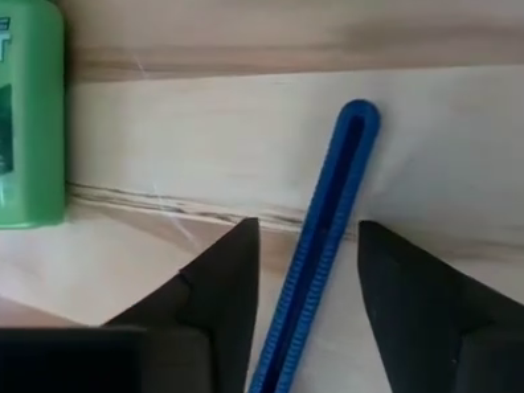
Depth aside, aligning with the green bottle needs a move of 0.08 m to the left and 0.04 m up.
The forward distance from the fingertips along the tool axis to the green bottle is 0.02 m.
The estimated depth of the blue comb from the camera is 0.08 m.
